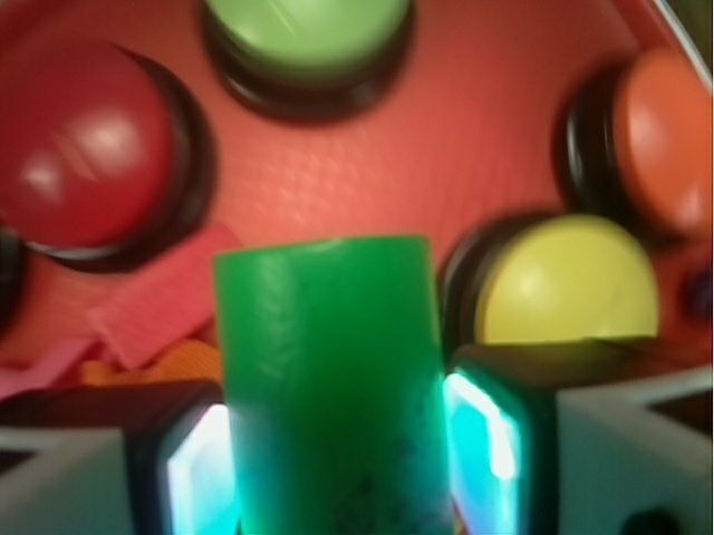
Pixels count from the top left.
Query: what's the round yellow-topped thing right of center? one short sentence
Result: It looks like a push button with a black base.
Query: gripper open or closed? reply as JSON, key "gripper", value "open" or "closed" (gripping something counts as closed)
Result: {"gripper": "closed"}
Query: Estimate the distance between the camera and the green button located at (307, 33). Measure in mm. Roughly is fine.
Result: 115
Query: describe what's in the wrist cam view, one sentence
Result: A gripper holds a green block-like or cylindrical piece over a red surface with several colored domed buttons on black bases and some small pink and orange pieces around it.
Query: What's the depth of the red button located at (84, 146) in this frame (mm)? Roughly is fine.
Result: 110
